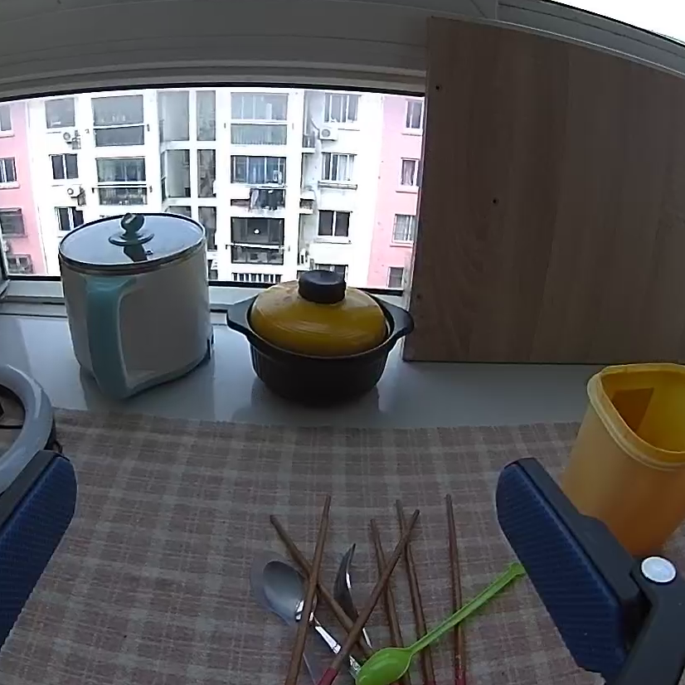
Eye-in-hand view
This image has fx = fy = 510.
Input: Does `assert z(the green plastic spoon near (x=432, y=632)) <= z(the yellow lid)` pass, with z the distance along the camera's optical axis?
Output: Yes.
Input: If I tell someone standing where the camera is to look right of the green plastic spoon near (x=432, y=632) to find the metal spoon near (x=284, y=589), is that correct advice?
Output: No.
Input: If the yellow lid were spun around to face directly toward the green plastic spoon near (x=432, y=632), which side of the picture would it be facing, right or left?
Output: Right.
Input: To keep the metal spoon near (x=284, y=589) from colliding with the teal-and-white kettle, which sideways direction in the image should it not be moved, left or right?
Output: Left.
Input: After flipping this image so top swaps with bottom, is the teal-and-white kettle on the left or right?
Output: Left.
Input: Cutting a taut straight cable from the camera to each object, which object, the yellow lid or the metal spoon near (x=284, y=589), gets the shorter cable?
Output: The metal spoon.
